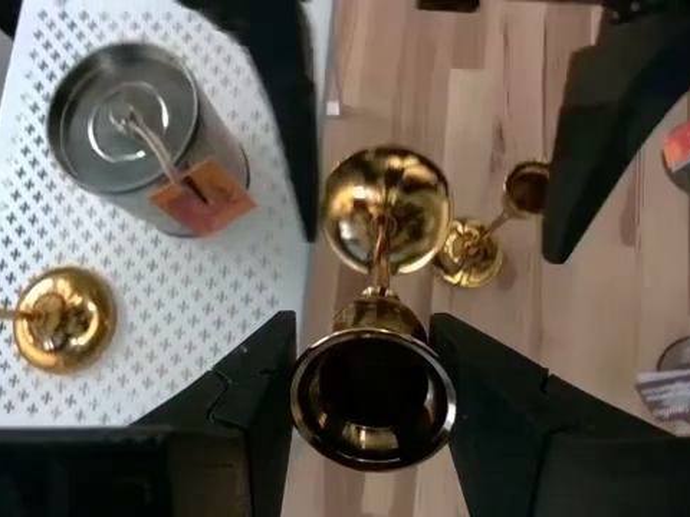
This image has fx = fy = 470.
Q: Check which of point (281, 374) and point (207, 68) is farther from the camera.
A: Point (207, 68).
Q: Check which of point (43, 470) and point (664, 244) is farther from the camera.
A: Point (664, 244).
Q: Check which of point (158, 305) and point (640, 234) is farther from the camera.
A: Point (640, 234).
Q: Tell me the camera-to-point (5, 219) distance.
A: Approximately 30.1 centimetres.
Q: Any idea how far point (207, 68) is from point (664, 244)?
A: Approximately 41.7 centimetres.
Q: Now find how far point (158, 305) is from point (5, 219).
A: Approximately 12.7 centimetres.
